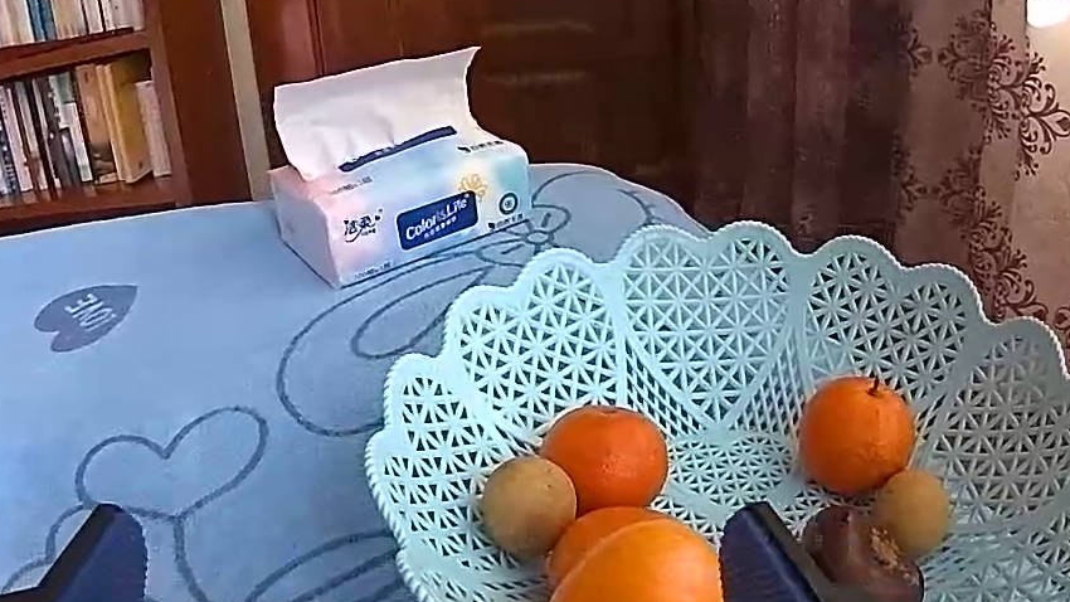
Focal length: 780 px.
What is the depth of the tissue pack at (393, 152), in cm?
43.4
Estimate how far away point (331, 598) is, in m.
0.219
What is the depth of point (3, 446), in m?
0.299
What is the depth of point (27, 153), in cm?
131.1
